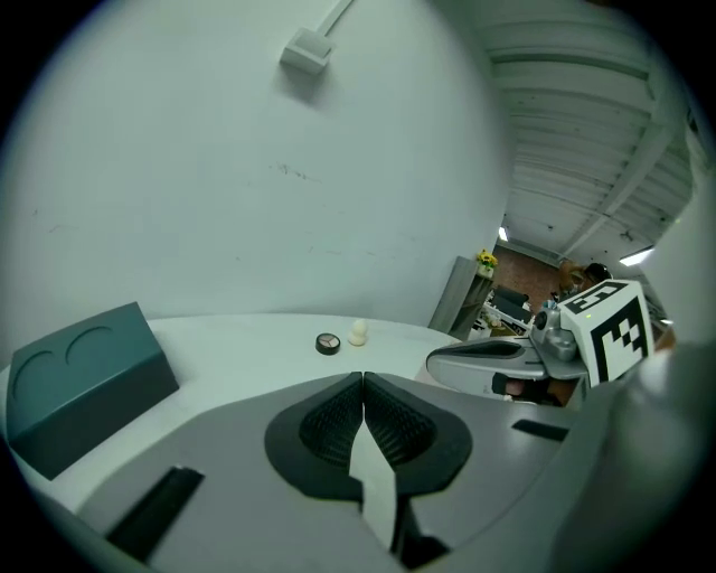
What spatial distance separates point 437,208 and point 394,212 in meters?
0.266

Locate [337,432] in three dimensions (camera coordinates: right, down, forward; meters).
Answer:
(-0.012, 0.075, 0.072)

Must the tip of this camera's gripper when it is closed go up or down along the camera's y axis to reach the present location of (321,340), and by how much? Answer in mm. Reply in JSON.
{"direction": "down", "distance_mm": 50}

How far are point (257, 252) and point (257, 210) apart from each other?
0.084m

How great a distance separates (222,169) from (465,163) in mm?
942

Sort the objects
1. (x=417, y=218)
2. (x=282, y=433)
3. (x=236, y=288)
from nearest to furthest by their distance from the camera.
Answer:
(x=282, y=433) < (x=236, y=288) < (x=417, y=218)

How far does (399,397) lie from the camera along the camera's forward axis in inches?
3.00

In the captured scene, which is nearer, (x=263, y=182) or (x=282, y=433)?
(x=282, y=433)

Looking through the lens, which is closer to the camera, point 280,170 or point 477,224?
point 280,170

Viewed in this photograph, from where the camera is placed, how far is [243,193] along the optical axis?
0.830 ft

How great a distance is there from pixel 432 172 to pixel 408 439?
2.347 feet

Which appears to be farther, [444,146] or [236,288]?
[444,146]

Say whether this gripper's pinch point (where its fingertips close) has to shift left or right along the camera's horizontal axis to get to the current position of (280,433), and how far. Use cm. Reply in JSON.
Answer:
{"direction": "left", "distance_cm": 3.5}

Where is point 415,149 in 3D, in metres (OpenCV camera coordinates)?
(0.175, -0.443, 0.434)

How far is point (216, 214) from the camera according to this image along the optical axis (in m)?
0.238

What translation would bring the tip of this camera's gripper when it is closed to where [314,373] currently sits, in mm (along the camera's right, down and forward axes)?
(-85, 91, 156)

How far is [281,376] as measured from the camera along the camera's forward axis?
0.237 meters

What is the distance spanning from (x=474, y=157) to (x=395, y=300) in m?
0.865

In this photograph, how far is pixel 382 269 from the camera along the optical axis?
0.560 meters

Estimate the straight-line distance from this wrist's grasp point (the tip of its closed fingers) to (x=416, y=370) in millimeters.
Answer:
280

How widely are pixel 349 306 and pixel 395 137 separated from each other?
20.72 inches

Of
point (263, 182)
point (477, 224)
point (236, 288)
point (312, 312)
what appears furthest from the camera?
point (477, 224)

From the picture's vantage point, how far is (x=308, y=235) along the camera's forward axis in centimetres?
36.9

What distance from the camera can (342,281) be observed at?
1.578 ft

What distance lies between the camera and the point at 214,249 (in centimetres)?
25.8

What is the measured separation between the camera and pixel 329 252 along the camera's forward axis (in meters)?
0.419

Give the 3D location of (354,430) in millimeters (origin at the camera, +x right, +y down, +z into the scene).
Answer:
(-4, 87, 86)
